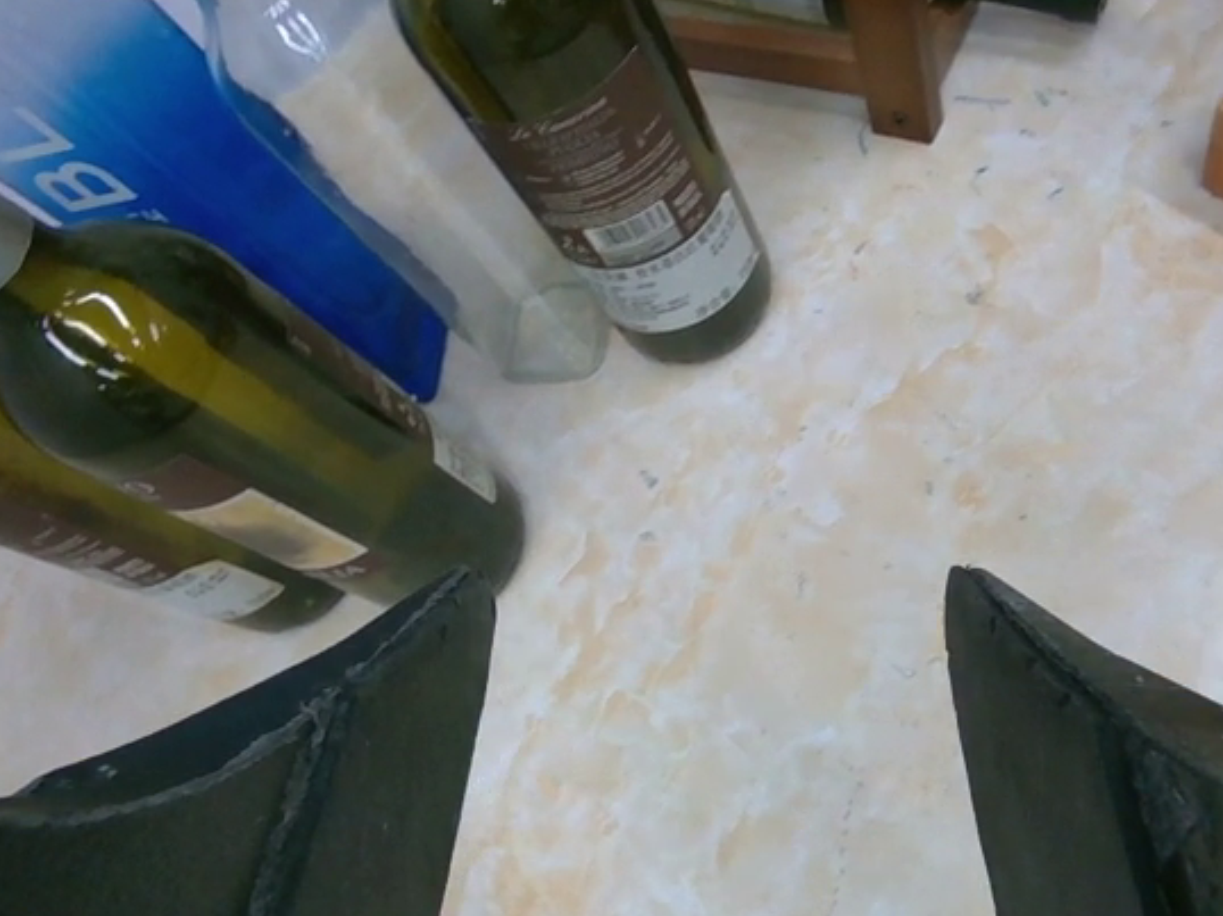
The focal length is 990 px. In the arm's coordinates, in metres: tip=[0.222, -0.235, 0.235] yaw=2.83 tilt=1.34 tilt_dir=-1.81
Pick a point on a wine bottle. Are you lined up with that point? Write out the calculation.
Wine bottle: at (155, 385)
Where the gripper would land if lowered straight down: (916, 793)
Offset right in the image ≈ -0.164 m
Offset up in the image ≈ 0.084 m
Image right, in the arm's axes = (cos(yaw), sin(yaw)) = (cos(2.83), sin(2.83)) = (-0.952, 0.307)
Image up, in the arm's axes = (-sin(yaw), cos(yaw)) = (-0.307, -0.952)
Move = offset right × image right + offset up × image up = -0.164 × (-0.952, 0.307) + 0.084 × (-0.307, -0.952) = (0.130, -0.130) m
New position = tip + move = (0.222, -0.235) + (0.130, -0.130) = (0.352, -0.365) m
Distance to move = √(0.130² + (-0.130)²) = 0.184 m
Lined up (within 0.02 m)? 0.184 ≥ 0.02, so no
